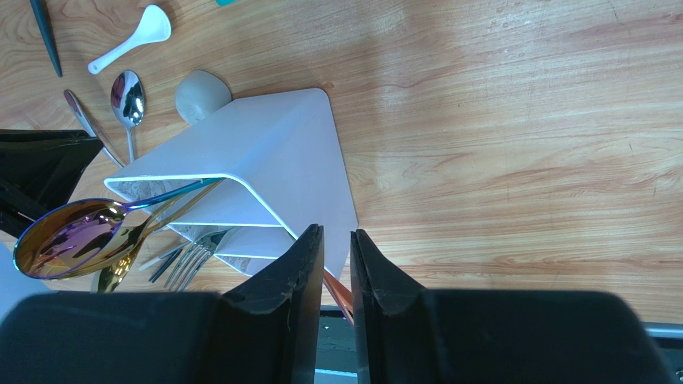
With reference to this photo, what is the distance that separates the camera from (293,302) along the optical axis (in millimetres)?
71

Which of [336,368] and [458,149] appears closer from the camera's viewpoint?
[458,149]

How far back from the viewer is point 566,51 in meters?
0.208

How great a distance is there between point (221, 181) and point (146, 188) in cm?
5.1

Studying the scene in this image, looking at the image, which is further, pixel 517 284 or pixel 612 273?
pixel 517 284

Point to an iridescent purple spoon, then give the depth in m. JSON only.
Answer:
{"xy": [68, 236], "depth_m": 0.181}

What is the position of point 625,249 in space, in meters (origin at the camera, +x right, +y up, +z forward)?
(0.228, -0.047, 0.269)

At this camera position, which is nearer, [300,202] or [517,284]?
[300,202]

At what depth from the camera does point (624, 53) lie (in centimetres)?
20.0

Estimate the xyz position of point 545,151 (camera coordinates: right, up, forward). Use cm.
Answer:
(14.9, 2.8, 24.5)

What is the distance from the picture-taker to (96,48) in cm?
31.0

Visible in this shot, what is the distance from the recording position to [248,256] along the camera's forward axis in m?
0.264

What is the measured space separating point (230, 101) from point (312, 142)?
0.104m

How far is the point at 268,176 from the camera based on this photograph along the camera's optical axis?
182 millimetres

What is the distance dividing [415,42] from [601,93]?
12.1cm

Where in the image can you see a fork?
[192,252]

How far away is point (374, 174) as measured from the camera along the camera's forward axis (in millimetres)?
299

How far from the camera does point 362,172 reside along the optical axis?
0.301 metres

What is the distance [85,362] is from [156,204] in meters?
0.199
